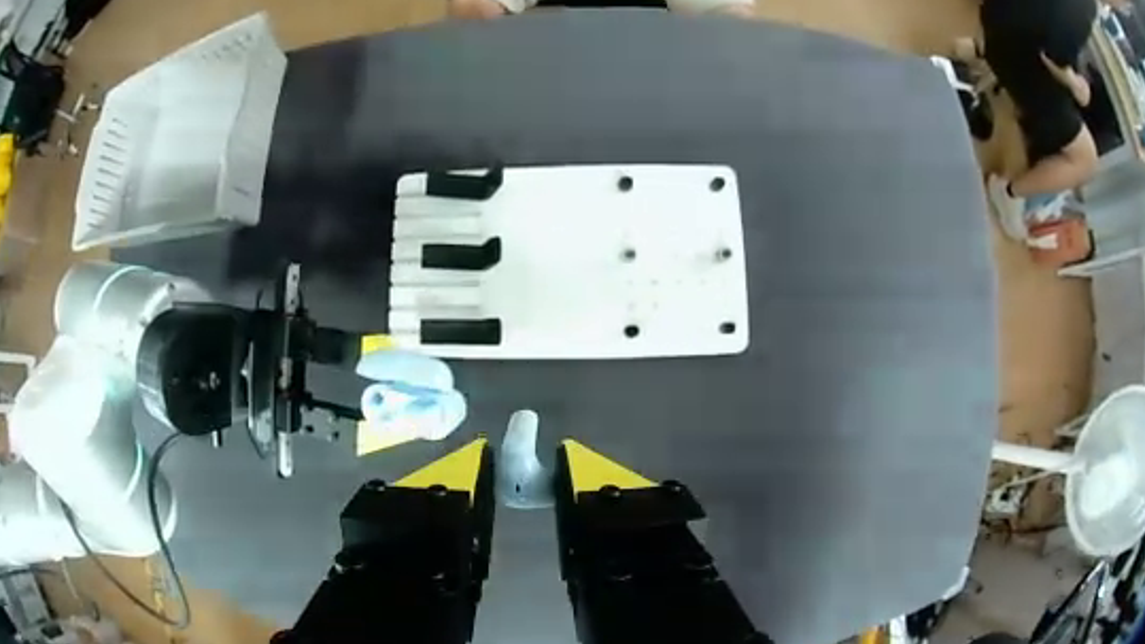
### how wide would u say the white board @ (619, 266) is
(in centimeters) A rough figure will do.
approx. 16 cm

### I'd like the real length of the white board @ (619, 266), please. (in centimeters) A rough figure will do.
approx. 30 cm

